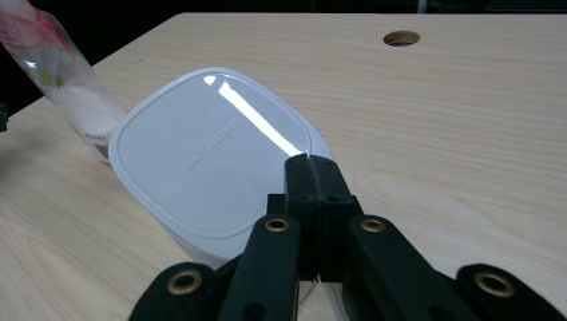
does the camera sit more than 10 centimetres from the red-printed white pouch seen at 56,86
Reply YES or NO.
YES.

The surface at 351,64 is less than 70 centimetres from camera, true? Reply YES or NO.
YES.

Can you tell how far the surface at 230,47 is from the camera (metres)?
Estimated at 0.504 metres.

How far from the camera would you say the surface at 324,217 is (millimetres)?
Estimated at 78 millimetres.

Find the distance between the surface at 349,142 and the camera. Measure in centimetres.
Its depth is about 29.1 centimetres.

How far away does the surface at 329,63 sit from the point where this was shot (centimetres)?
Approximately 40.3 centimetres.

